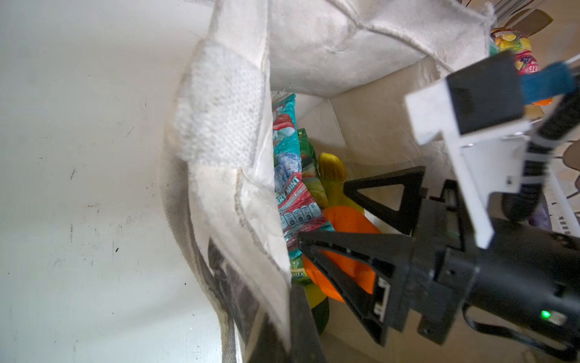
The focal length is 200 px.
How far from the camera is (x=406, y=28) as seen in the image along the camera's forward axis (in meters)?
0.124

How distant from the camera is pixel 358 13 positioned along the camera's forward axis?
0.112 meters

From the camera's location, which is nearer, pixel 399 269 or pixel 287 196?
pixel 399 269

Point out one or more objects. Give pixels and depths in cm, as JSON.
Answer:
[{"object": "grocery bag", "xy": [219, 125], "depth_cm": 6.5}]

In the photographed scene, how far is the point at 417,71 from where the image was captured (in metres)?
0.158

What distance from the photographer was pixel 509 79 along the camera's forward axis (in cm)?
9.1

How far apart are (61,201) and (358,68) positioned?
0.361 metres

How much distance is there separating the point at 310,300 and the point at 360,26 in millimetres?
231

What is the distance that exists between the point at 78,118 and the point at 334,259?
1.223ft

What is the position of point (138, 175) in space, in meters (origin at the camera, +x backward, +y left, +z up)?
(-0.282, 0.209, 0.008)

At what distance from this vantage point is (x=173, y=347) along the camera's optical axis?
245 mm

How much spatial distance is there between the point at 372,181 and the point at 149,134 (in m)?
0.316

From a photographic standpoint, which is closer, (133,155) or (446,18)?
(446,18)

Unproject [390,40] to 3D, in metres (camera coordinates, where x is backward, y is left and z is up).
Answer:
(-0.131, -0.066, 0.086)

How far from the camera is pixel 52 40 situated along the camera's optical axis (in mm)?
293

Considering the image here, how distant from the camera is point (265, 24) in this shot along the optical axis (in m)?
0.081

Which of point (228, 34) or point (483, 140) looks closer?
point (228, 34)

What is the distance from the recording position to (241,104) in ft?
0.226
